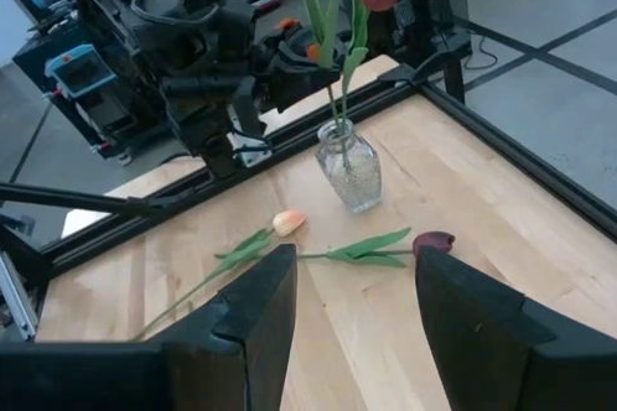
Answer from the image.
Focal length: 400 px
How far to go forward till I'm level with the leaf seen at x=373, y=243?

about 33.2 cm

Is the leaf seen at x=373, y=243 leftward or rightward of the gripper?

right

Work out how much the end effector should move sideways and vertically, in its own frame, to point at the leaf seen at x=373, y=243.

5.1 cm right, 17.2 cm down

